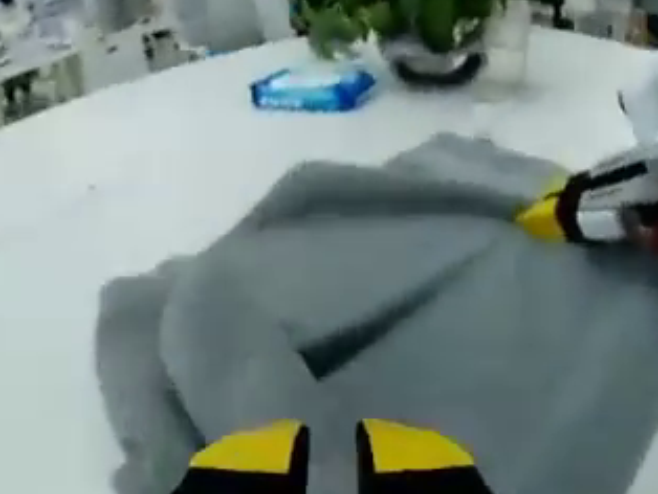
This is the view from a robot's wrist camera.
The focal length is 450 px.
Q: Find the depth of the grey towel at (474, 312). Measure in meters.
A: Its depth is about 0.254 m.
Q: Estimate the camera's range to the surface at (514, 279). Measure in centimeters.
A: It's about 27.4 cm away.
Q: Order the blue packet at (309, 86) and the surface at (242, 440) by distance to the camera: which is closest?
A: The surface at (242, 440) sits closer.
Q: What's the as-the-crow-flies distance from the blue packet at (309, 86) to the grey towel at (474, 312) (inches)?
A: Looks like 17.3 in.
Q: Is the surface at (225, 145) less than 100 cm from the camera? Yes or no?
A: Yes.
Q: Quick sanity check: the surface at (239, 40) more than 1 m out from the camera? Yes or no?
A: Yes.
